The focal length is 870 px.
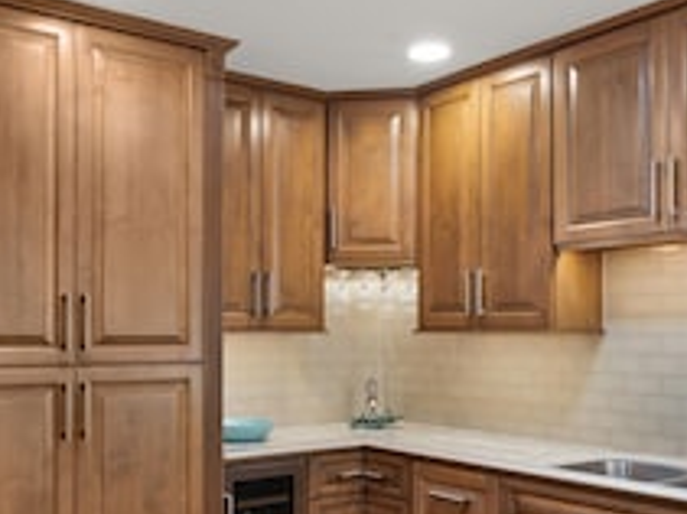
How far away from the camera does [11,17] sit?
2.87 m

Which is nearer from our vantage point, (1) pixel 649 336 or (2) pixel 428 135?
(1) pixel 649 336

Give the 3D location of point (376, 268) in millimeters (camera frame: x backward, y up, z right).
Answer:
(-4079, -65, 148)

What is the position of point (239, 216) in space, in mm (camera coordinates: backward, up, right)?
(-3801, 166, -458)

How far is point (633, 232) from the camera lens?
10.2 ft

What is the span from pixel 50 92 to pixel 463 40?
1568 mm

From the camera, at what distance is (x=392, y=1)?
3.04m

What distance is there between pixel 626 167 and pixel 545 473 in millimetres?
1121

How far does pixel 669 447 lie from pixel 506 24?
1.70 m

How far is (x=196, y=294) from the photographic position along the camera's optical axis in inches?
126

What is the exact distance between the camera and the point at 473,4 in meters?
3.08

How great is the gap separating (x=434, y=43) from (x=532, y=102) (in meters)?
0.45

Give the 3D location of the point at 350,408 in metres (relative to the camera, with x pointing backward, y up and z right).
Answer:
(-4.45, -0.79, 0.03)

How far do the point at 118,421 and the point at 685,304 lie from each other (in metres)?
2.13

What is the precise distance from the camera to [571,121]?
335 cm

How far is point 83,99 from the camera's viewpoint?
9.82ft

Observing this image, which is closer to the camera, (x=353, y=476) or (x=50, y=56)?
(x=50, y=56)

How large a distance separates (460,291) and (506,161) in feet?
1.92

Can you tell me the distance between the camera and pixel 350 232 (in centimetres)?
407

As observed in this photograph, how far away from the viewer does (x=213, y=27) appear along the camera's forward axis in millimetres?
3254

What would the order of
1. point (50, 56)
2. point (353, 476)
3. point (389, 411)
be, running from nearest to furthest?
point (50, 56)
point (353, 476)
point (389, 411)

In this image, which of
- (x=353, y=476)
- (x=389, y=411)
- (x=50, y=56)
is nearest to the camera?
(x=50, y=56)

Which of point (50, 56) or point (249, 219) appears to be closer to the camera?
point (50, 56)
